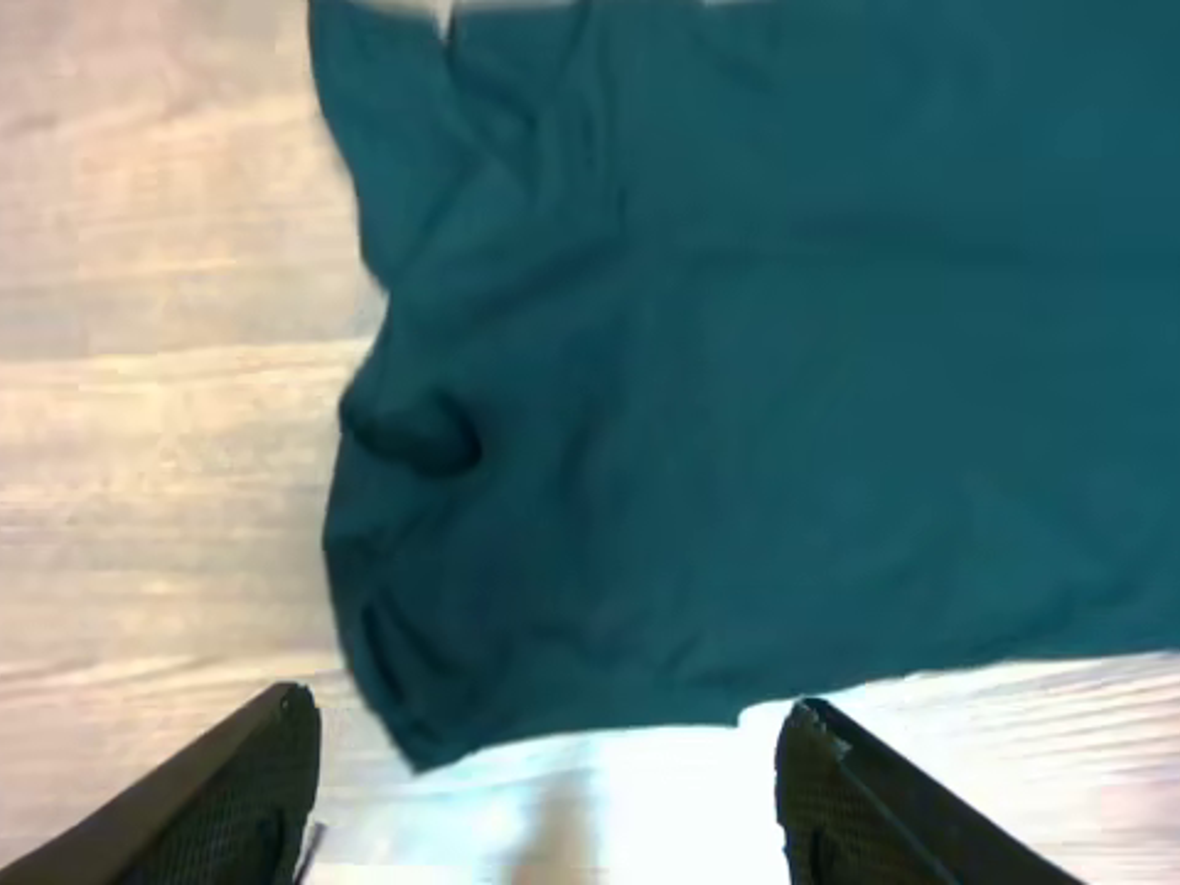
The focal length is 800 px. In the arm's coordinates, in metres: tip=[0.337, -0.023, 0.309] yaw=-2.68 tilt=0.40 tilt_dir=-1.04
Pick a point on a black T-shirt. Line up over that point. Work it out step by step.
Black T-shirt: at (837, 404)
Where the gripper would land: (570, 475)
Offset right in the picture ≈ 0.131 m
Offset up in the picture ≈ 0.038 m
Picture right, in the arm's axes = (cos(yaw), sin(yaw)) = (cos(-2.68), sin(-2.68)) = (-0.895, -0.445)
Picture up, in the arm's axes = (-sin(yaw), cos(yaw)) = (0.445, -0.895)
Move = offset right * picture right + offset up * picture up = 0.131 * (-0.895, -0.445) + 0.038 * (0.445, -0.895) = (-0.100, -0.092) m
Target = tip + move = (0.337, -0.023) + (-0.100, -0.092) = (0.237, -0.115) m
Length of the move = sqrt((-0.100)^2 + (-0.092)^2) = 0.136 m
Already lined up (within 0.02 m)? 0.136 >= 0.02, so no
